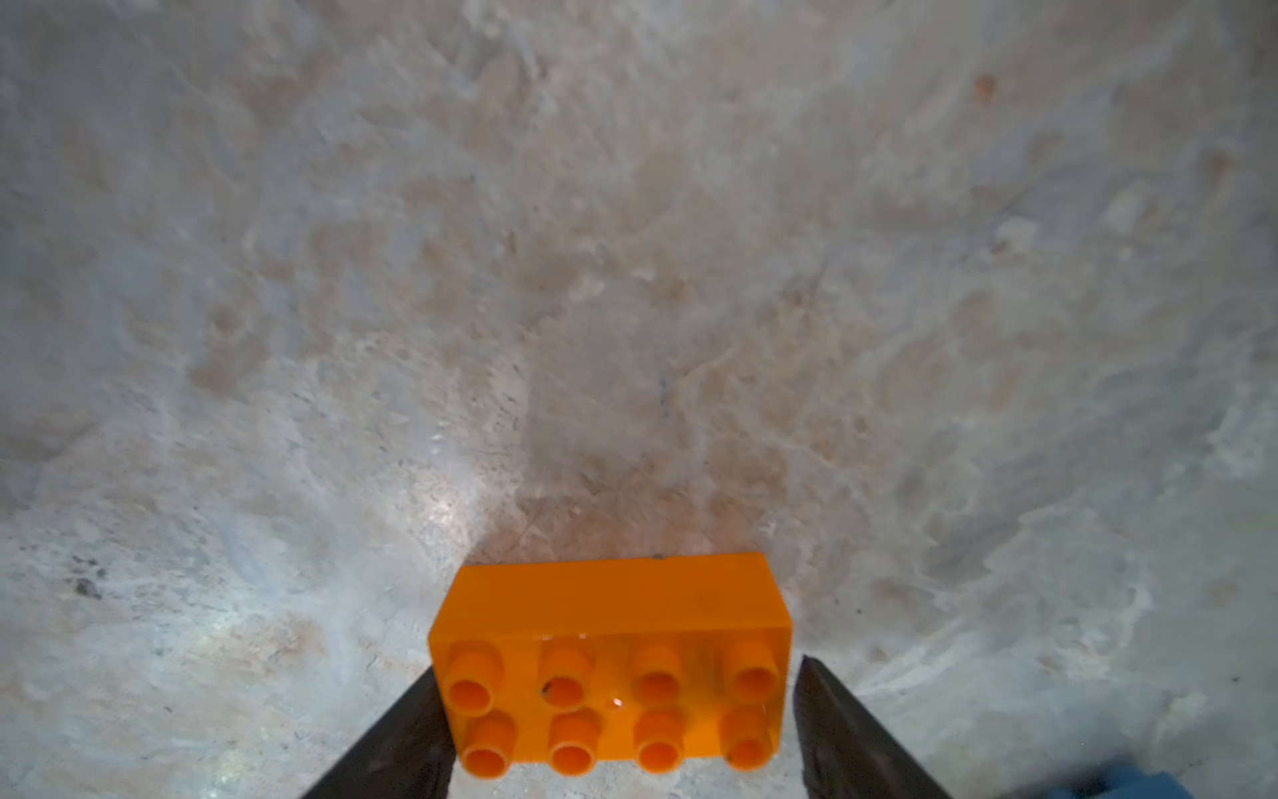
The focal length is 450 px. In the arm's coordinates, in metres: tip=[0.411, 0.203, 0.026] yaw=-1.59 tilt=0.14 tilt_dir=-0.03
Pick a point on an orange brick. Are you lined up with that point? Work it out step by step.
Orange brick: pixel (608, 665)
Where the gripper would land: (622, 678)
Error right in the image ≈ -0.002 m
Error up in the image ≈ 0.016 m
Image right, in the arm's axes = (cos(yaw), sin(yaw)) = (cos(-1.59), sin(-1.59)) = (-0.019, -1.000)
Image up, in the arm's axes = (-sin(yaw), cos(yaw)) = (1.000, -0.019)
Move = error right × image right + error up × image up = -0.002 × (-0.019, -1.000) + 0.016 × (1.000, -0.019) = (0.016, 0.002) m
Goal = tip + move = (0.411, 0.203) + (0.016, 0.002) = (0.427, 0.205) m
Length of the move = √(0.016² + 0.002²) = 0.016 m
Lined up (within 0.02 m)? 0.016 < 0.02, so yes
